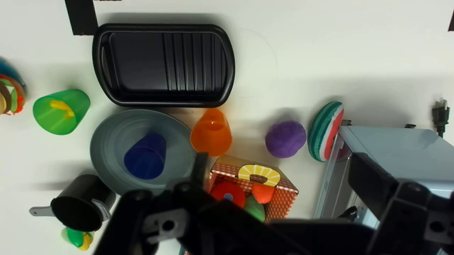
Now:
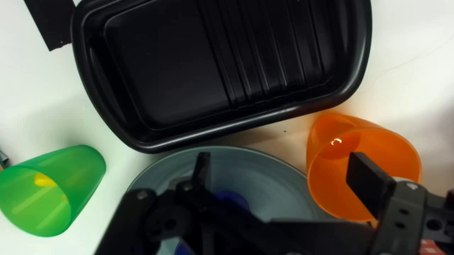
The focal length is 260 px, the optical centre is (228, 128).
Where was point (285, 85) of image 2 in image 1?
[195, 90]
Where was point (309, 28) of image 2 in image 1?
[212, 69]
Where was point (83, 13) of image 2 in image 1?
[104, 30]
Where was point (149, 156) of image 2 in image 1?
[118, 106]
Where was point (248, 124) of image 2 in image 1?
[174, 105]
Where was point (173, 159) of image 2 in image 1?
[132, 111]
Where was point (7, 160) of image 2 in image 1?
[24, 85]
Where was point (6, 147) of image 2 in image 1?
[26, 78]
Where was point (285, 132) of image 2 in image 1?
[192, 112]
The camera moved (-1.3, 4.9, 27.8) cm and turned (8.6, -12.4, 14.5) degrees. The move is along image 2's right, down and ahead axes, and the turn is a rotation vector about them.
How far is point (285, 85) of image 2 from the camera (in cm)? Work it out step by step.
In image 1: (195, 90)
Lens distortion: small
Without the rotation = (195, 90) rotated by (-8.6, 12.4, -14.5) degrees = (248, 131)
Shift in y = 131 - 85 = 46 px
Pixels from centre = 131 - 128 = 3 px
Depth = (focal length * move down - pixels from centre * move ahead) / shift = (260 * 4.9 - 3 * 27.8) / 46 = (1274 - 83.4) / 46 = 1190.6 / 46 = 25.9 cm
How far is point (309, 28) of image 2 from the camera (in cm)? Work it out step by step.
In image 1: (212, 69)
Lens distortion: small
Without the rotation = (212, 69) rotated by (-8.6, 12.4, -14.5) degrees = (259, 107)
Shift in y = 107 - 28 = 79 px
Pixels from centre = 107 - 128 = -21 px
Depth = (focal length * move down - pixels from centre * move ahead) / shift = (260 * 4.9 - (-21) * 27.8) / 79 = (1274 - (-583.8)) / 79 = 1857.8 / 79 = 23.5 cm
